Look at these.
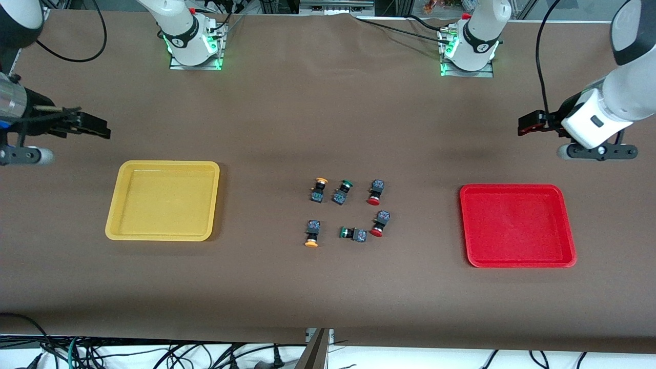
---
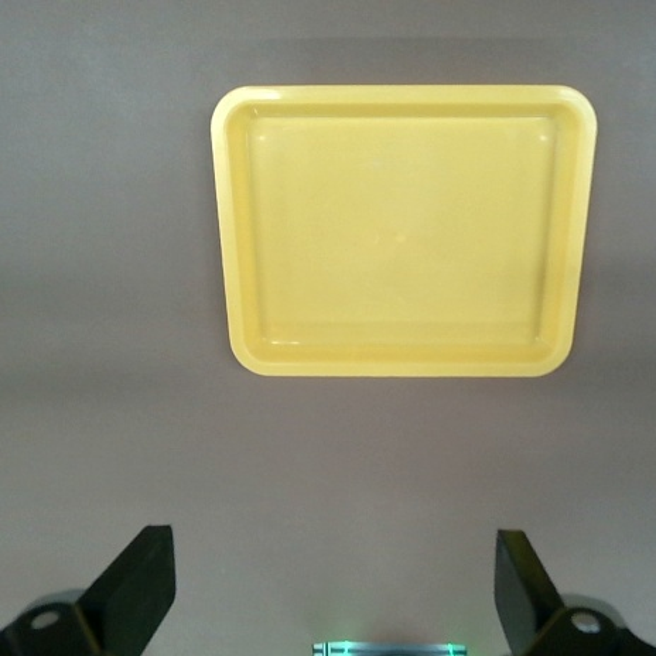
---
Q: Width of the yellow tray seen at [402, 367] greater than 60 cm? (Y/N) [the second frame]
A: N.
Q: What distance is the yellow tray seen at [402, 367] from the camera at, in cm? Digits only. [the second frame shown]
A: 54.5
